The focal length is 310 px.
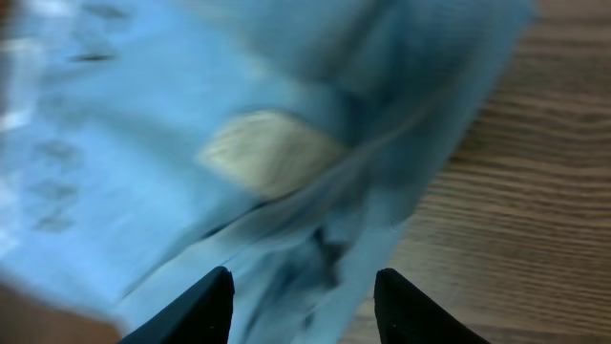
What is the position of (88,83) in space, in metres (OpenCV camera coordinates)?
(-0.080, -0.032, 0.114)

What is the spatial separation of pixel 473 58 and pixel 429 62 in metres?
0.015

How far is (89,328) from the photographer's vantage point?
231mm

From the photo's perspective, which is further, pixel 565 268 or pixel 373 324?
pixel 373 324

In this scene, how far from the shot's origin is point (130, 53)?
0.367 ft

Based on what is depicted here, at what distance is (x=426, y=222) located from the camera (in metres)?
0.134

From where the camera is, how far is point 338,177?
0.378 feet

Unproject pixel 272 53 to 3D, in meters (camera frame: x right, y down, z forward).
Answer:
(-0.010, -0.040, 0.106)

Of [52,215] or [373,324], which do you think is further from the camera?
[373,324]

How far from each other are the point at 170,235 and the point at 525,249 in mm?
145

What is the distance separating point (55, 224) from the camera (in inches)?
5.07

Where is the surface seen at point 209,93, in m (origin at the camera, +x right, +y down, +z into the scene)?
(-0.033, -0.028, 0.110)

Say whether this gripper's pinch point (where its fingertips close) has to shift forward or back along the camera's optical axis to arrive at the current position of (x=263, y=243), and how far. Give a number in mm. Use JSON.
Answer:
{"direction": "forward", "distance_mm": 27}

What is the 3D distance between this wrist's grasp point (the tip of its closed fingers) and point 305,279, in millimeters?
38

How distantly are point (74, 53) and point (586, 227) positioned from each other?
204mm

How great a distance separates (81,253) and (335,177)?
0.375 feet

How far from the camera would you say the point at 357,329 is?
0.161 meters

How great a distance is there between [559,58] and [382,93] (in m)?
0.060

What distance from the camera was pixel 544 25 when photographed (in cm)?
10.3

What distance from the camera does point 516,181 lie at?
4.68 inches

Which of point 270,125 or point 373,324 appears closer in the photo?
point 270,125

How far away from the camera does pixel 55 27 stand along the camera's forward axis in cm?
11.6

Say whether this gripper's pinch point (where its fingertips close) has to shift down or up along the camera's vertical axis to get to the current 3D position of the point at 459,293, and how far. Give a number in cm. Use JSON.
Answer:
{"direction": "down", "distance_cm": 2.1}

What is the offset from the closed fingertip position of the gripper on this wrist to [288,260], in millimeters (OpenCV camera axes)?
(-5, 1, 31)

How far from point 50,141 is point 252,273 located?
0.309ft
